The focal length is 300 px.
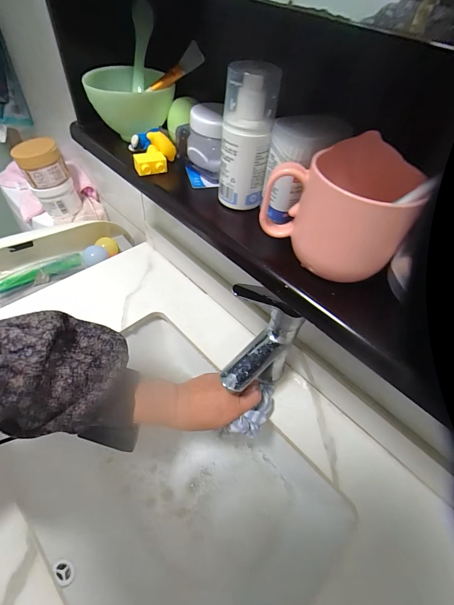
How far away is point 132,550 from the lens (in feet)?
1.409

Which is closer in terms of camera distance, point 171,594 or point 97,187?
point 171,594

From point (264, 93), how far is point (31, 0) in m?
0.696

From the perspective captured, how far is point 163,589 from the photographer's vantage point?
397 mm

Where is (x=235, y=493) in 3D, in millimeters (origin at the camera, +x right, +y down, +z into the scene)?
(14, 305, 484)

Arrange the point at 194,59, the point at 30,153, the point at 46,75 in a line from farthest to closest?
the point at 46,75, the point at 30,153, the point at 194,59

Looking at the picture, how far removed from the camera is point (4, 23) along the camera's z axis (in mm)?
699

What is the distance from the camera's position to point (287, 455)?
51.7cm

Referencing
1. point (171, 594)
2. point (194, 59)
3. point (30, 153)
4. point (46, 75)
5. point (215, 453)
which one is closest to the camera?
point (194, 59)

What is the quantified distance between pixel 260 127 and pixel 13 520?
1.635 ft

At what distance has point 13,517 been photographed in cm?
35.6

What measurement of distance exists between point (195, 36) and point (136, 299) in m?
0.401

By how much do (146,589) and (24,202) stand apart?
2.978ft

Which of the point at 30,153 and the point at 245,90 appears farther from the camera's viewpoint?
the point at 30,153

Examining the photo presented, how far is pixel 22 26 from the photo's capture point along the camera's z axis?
671 millimetres

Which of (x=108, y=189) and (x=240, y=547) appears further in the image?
(x=108, y=189)

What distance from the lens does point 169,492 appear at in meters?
0.478

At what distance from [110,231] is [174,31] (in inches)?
18.41

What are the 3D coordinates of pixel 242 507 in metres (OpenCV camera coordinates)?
(0.024, 0.317, 0.471)

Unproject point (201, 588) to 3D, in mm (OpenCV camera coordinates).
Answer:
(-34, 375, 398)

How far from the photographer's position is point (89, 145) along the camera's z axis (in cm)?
39.0

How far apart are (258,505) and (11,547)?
320 mm

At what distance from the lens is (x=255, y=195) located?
29.9 cm
